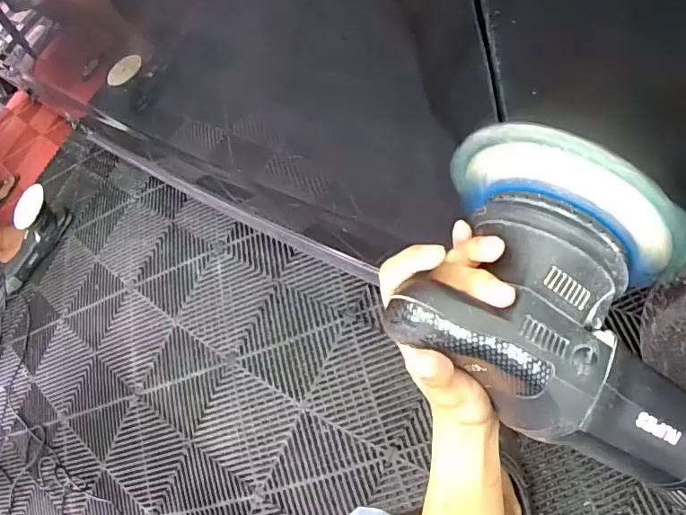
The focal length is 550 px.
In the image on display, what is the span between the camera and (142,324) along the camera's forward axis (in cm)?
127.5

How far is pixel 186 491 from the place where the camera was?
1.04 metres

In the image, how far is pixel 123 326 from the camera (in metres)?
1.30

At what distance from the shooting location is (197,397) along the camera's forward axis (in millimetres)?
1119

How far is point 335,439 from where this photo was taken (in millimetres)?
967

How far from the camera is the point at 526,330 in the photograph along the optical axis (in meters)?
0.26

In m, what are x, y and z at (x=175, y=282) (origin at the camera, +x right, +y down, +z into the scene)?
(-0.408, 0.067, 1.283)

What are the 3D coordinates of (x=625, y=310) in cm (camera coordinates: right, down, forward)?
(31.2, 6.6, 56.1)

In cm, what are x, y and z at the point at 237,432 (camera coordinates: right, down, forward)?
(-22.9, 34.1, 105.5)

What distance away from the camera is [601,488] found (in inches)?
29.48

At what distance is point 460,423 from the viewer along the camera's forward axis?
32.0 cm

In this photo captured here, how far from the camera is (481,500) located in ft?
1.09
